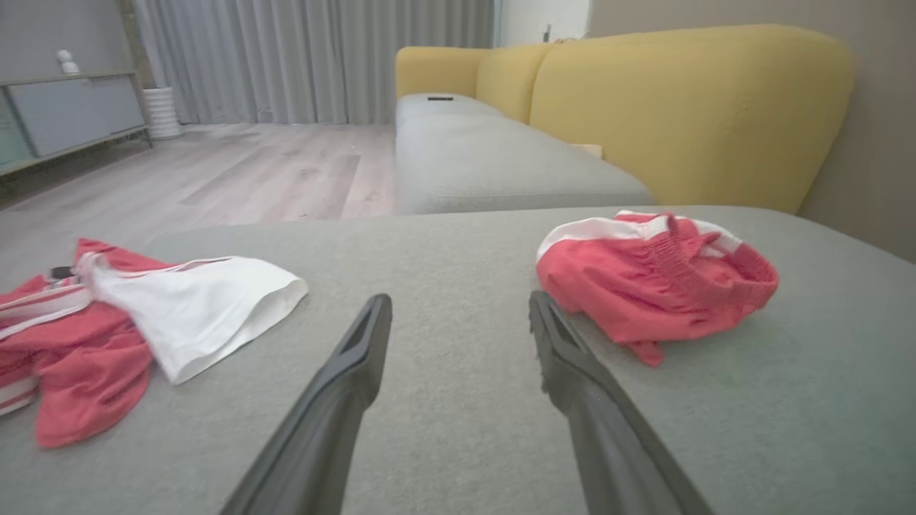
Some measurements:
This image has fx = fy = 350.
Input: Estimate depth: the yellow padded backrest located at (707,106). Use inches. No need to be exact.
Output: 28
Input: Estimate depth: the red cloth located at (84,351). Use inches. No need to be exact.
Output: 8
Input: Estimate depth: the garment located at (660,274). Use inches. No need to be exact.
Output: 10
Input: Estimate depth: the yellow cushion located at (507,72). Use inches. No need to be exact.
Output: 77
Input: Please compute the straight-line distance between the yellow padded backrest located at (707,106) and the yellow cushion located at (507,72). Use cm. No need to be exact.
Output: 150
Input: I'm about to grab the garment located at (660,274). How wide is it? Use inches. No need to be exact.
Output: 6
